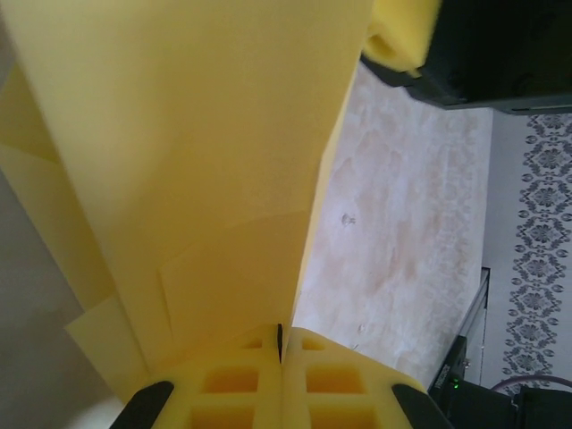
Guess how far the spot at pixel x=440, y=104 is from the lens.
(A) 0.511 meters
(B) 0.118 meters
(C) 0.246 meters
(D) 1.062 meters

B

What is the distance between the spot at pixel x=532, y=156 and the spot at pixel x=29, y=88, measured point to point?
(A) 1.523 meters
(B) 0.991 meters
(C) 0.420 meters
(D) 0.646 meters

D

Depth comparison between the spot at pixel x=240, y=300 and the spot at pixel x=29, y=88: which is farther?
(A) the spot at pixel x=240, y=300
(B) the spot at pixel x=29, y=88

A

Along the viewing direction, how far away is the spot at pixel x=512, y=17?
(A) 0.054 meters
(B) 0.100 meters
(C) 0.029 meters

B

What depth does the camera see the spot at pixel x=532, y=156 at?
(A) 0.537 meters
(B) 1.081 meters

A

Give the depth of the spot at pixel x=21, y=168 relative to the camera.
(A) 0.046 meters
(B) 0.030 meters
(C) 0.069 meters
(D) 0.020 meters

C

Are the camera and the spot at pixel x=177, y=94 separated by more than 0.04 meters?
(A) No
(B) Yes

B

